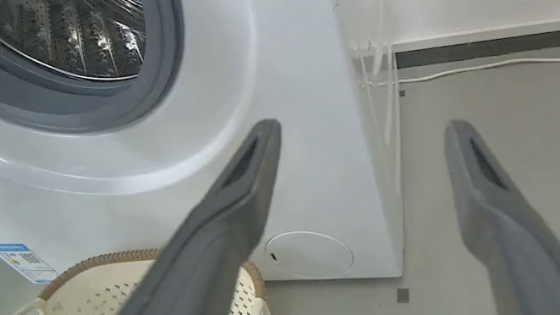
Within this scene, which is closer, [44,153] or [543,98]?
[44,153]

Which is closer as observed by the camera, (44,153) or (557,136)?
(44,153)

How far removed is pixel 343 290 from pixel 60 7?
0.549m

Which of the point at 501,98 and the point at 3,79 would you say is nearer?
the point at 3,79

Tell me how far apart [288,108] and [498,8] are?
2.125ft

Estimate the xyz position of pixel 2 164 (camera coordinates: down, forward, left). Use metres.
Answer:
(0.006, 0.562, 0.335)

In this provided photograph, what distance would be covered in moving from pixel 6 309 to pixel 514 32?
3.564 ft

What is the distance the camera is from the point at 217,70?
1.294 ft

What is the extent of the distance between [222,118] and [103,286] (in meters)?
0.321

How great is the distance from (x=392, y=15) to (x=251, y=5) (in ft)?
2.045

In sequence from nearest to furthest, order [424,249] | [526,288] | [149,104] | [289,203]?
[526,288] < [149,104] < [289,203] < [424,249]

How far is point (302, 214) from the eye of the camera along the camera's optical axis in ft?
1.618

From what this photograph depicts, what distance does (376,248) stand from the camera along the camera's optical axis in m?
0.516

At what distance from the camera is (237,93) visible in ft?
1.322

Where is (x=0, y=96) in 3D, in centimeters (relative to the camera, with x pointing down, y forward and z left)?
(-7.0, 50.2, 30.7)

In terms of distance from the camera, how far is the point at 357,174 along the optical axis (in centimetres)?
42.6

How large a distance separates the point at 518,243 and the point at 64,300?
62.5cm

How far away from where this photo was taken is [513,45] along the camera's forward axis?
815 millimetres

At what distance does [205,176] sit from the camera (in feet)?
1.540

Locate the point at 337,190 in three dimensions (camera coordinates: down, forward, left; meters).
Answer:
(0.034, 0.450, -0.062)

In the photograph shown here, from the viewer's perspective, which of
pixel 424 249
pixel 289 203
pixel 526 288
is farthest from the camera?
pixel 424 249

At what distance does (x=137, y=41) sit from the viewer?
0.597 metres

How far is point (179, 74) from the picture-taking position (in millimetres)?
412
